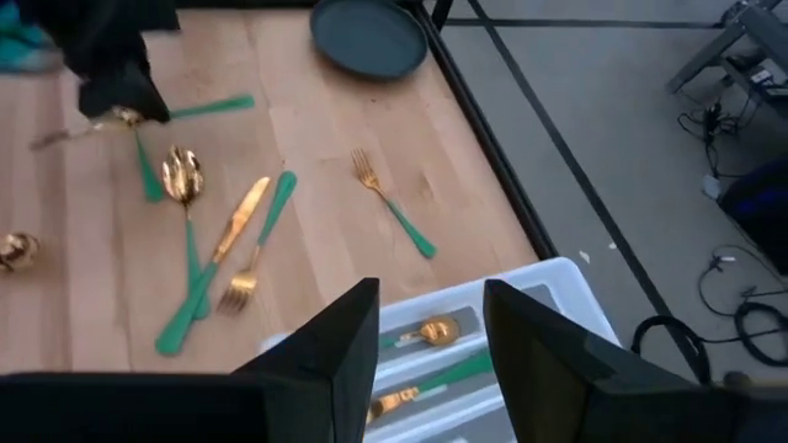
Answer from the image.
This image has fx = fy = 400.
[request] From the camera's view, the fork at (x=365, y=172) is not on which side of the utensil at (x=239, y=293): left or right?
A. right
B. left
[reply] B
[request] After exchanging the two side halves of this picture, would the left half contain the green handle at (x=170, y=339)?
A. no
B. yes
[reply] A
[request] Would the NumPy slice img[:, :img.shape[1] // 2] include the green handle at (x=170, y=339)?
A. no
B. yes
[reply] B
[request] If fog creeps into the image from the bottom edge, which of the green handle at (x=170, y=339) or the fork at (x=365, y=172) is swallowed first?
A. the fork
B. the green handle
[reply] B
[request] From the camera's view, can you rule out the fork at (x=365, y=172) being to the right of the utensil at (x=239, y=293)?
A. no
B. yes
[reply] A
